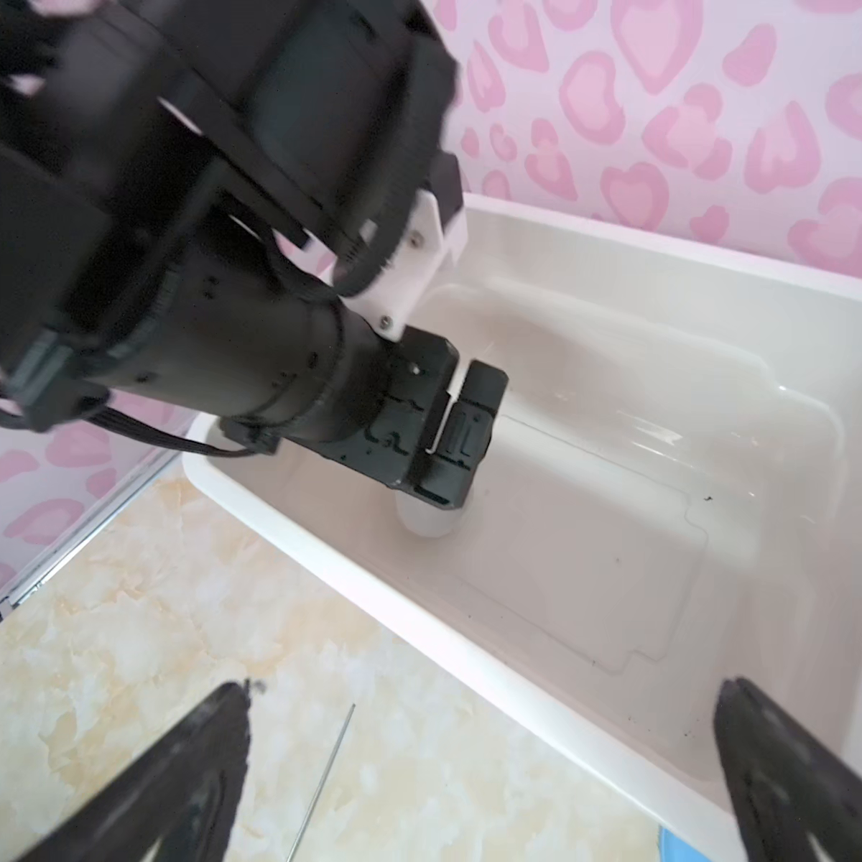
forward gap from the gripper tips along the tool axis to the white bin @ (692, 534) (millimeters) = 220
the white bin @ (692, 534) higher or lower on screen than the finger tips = higher
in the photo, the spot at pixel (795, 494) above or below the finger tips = above
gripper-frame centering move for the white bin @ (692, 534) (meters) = 0.16 to the right / 0.13 down
